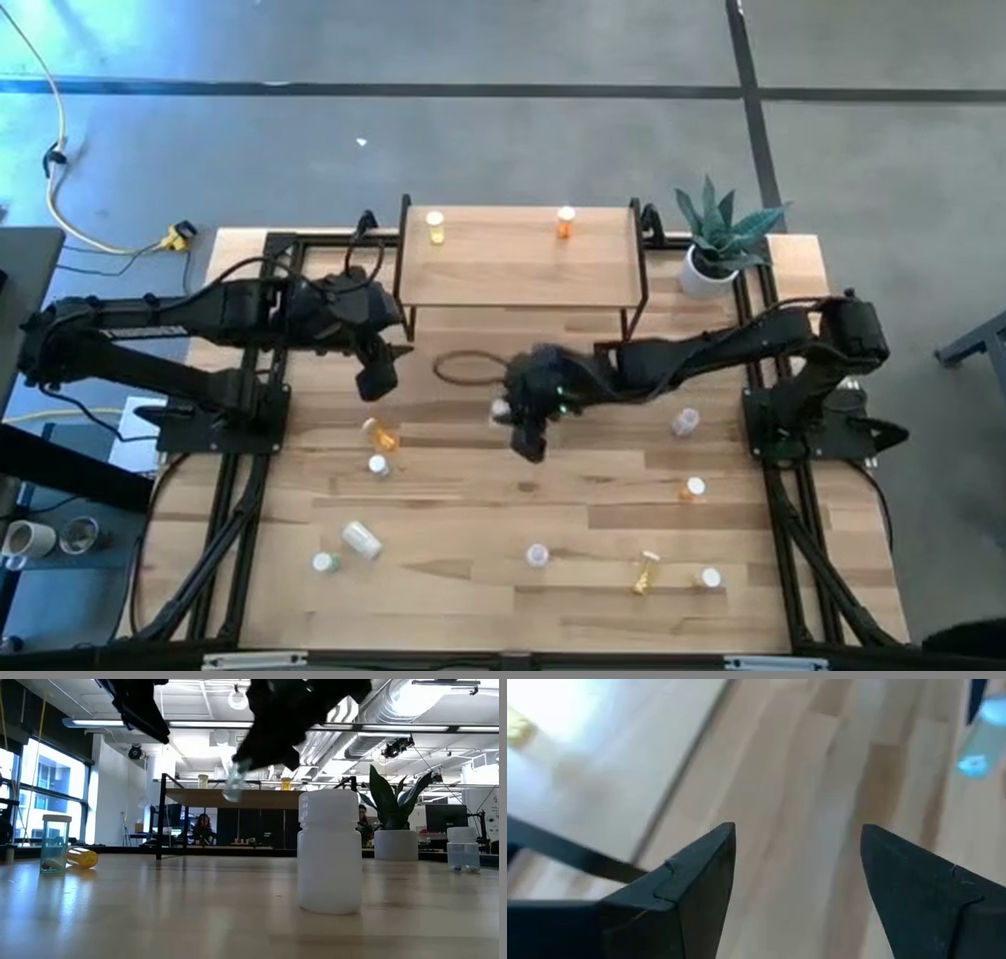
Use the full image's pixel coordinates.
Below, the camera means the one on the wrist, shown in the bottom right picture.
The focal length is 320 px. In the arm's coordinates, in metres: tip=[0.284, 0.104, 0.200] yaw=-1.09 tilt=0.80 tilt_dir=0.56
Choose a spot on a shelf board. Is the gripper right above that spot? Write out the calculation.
Shelf board: at (605, 722)
Spot straight below the gripper: (804, 903)
Gap right in the picture ≈ -0.134 m
Gap up in the picture ≈ 0.104 m
Picture right, in the arm's axes = (cos(yaw), sin(yaw)) = (cos(-1.09), sin(-1.09)) = (0.462, -0.887)
Picture up, in the arm's axes = (-sin(yaw), cos(yaw)) = (0.887, 0.462)
Move = gap right × picture right + gap up × picture up = -0.134 × (0.462, -0.887) + 0.104 × (0.887, 0.462) = (0.030, 0.167) m
New position = tip + move = (0.284, 0.104) + (0.030, 0.167) = (0.314, 0.271) m
Distance to move = √(0.030² + 0.167²) = 0.170 m
Lined up (within 0.02 m)? 0.170 ≥ 0.02, so no
